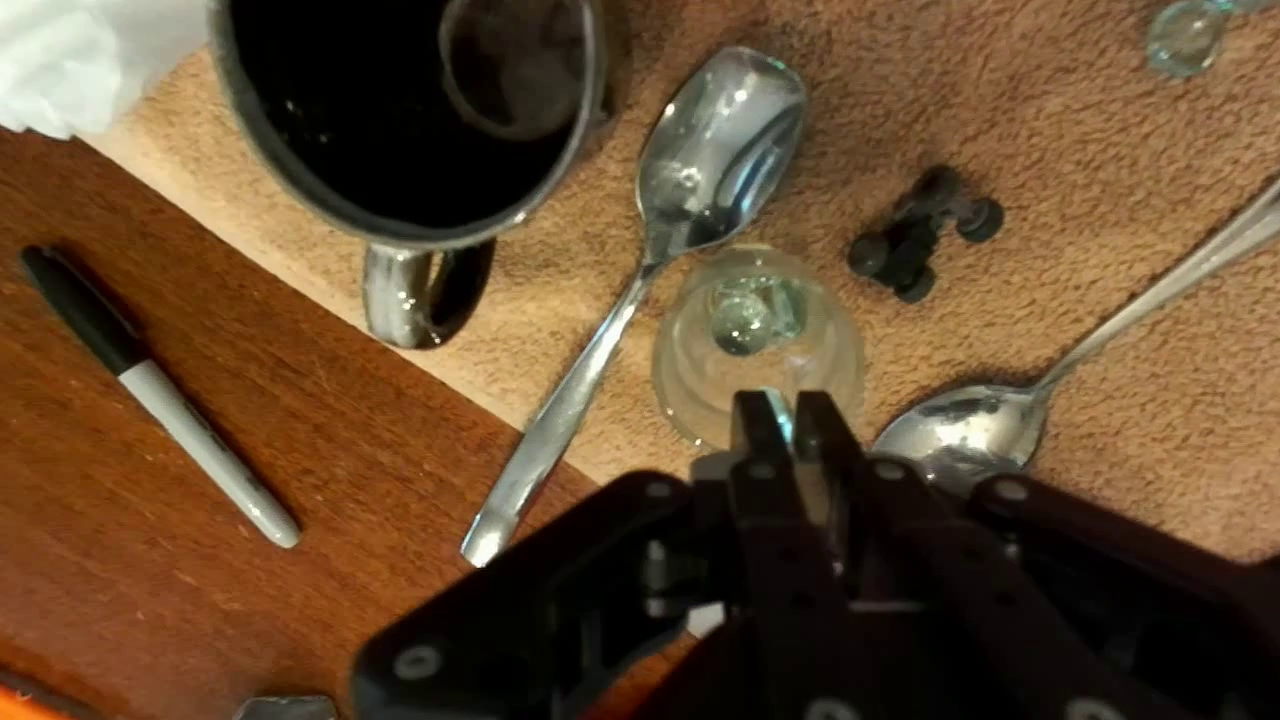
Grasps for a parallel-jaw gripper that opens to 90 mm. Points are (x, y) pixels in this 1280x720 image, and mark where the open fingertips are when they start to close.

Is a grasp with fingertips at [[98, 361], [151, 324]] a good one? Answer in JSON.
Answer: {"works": true}

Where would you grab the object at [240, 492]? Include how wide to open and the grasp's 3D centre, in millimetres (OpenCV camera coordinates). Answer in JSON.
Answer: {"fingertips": [[144, 421], [201, 383]], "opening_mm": 32, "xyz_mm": [-176, 15, 273]}

